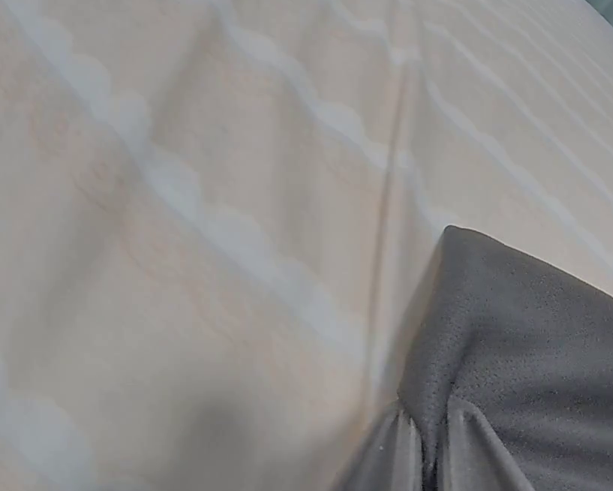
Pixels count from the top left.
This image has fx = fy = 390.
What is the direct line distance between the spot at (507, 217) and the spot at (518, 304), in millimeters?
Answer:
About 64 millimeters, straight-line.
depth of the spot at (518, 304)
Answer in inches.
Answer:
It's roughly 5.2 inches from the lens.
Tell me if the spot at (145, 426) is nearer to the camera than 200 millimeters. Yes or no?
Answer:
yes
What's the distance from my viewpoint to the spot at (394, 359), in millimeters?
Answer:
Its depth is about 123 millimeters.
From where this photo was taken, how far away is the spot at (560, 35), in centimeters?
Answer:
It's about 40.4 centimeters away.
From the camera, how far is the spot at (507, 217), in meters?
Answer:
Roughly 0.178 meters from the viewpoint.
